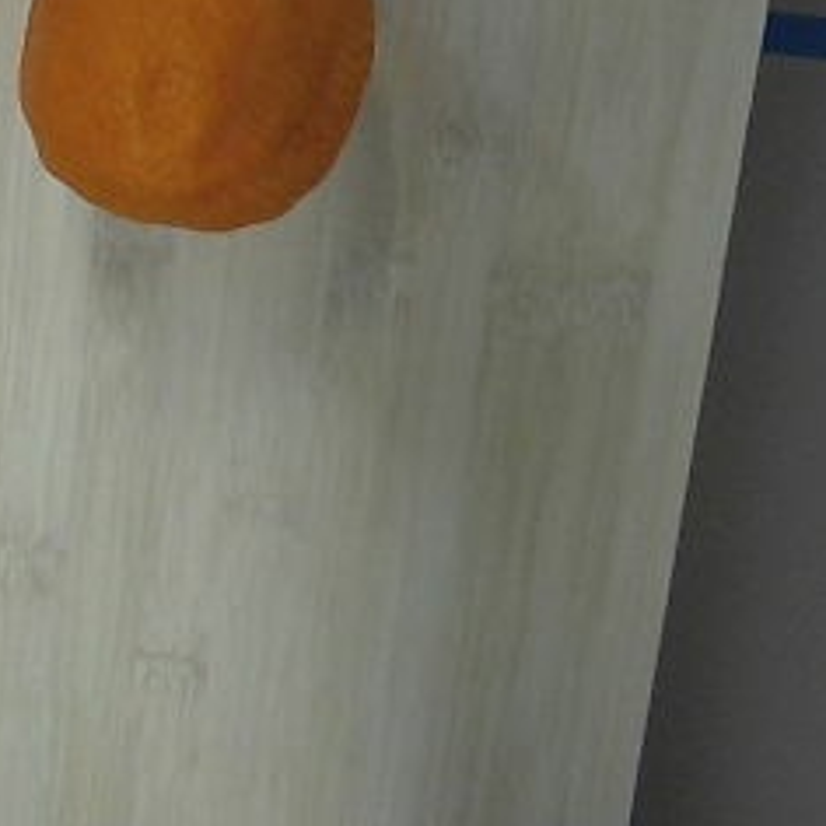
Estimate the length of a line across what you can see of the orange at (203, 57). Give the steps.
Physical span ≈ 6.8 cm
Opposite edges: (33, 10), (357, 100)
Apparent span = √((357 − 33)² + (100 − 10)²) = 336 px
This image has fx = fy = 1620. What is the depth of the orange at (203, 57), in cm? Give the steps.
Depth = focal length × physical span / apparent span = 1620 × 6.8 / 336 = 32.8 cm
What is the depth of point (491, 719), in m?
0.425
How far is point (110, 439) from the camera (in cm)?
40.7
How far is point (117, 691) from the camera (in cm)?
42.4
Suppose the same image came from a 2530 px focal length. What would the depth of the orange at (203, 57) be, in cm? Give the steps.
Depth = focal length × physical span / apparent span = 2530 × 6.8 / 336 = 51.2 cm
